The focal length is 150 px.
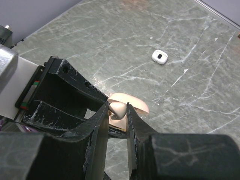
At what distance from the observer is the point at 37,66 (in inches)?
6.25

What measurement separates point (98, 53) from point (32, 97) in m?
0.419

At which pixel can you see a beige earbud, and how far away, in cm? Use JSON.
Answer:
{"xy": [120, 108], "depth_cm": 14.8}

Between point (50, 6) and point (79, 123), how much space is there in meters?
0.591

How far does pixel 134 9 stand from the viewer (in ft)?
1.989

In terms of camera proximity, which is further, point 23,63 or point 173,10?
point 173,10

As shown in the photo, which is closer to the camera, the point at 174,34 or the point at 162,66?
the point at 162,66

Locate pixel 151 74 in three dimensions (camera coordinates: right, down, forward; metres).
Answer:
(0.102, -0.051, 0.512)

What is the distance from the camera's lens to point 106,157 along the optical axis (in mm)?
423

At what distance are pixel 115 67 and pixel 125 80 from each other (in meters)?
0.063

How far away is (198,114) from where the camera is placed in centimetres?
46.9

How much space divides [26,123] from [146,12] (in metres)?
0.611

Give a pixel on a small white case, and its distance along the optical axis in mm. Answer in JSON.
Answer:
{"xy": [159, 57], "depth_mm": 514}

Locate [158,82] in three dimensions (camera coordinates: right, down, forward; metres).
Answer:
(0.122, -0.025, 0.503)

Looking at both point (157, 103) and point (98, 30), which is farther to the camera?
point (98, 30)

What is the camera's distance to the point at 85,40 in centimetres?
55.3

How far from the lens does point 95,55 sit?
0.533 metres

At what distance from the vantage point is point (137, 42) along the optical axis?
0.554 metres

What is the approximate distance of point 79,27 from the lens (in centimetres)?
57.2
